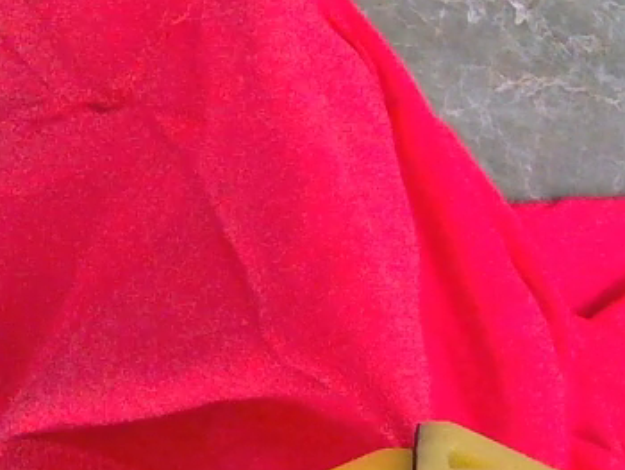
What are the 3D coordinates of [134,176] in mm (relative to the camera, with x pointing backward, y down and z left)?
(-213, -17, 51)

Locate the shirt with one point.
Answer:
(202, 224)

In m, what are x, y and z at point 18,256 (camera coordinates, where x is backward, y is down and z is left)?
(-0.204, 0.006, 0.080)

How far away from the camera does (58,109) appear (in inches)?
8.45

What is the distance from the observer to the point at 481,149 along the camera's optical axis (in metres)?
0.293

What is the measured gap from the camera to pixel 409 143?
25.0 centimetres

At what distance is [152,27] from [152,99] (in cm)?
2.4

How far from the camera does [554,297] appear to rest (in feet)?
0.949

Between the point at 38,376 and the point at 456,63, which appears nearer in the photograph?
the point at 38,376

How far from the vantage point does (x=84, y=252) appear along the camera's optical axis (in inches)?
8.18

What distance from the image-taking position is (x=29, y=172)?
0.686ft

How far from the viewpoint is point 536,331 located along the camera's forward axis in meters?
0.269

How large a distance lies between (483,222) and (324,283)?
0.310ft

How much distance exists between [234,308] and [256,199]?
0.031 m

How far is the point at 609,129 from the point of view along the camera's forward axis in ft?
1.045

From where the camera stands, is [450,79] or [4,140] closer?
[4,140]

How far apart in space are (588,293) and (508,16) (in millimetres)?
130

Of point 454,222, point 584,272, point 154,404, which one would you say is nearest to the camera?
point 154,404
